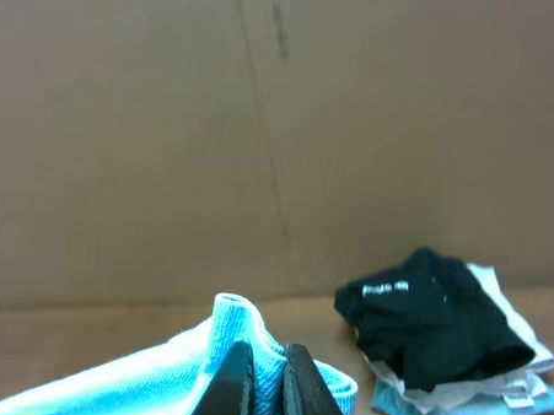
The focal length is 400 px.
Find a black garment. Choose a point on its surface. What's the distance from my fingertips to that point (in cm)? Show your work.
Where the fingertips would meet: at (265, 365), depth ≈ 9.5 cm
Black garment: at (430, 323), depth ≈ 60.2 cm
Forward = object depth - fingertip depth = 60.2 - 9.5 = 50.7 cm
Right of the fingertips ≈ 24.9 cm
Down from the fingertips ≈ 12.3 cm
Distance = sqrt(forward^2 + right^2 + down^2) = sqrt(50.7^2 + 24.9^2 + 12.3^2) = 57.8 cm
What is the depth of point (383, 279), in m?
0.686
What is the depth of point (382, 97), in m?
0.589
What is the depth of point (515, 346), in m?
0.546
